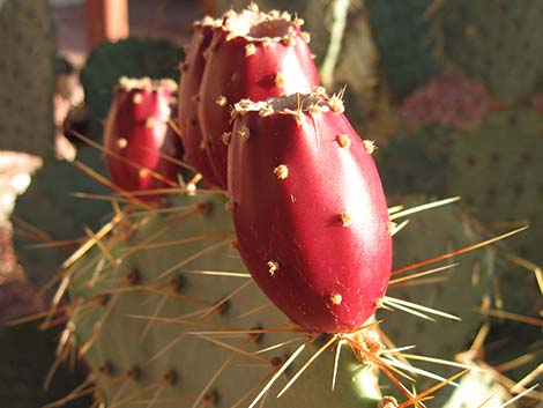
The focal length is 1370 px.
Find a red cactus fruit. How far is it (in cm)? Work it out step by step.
Pixel: (310, 209)
Endpoints: (277, 98), (344, 332)
Size in the image = √((344 - 277)² + (332 - 98)²) = 243 px
Real size ≈ 6.8 cm
Depth = focal length · real size / size in the image = 1370 · 6.8 / 243 = 38.3 cm
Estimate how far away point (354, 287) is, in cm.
38.8
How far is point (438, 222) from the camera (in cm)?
56.5
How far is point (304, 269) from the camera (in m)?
0.385
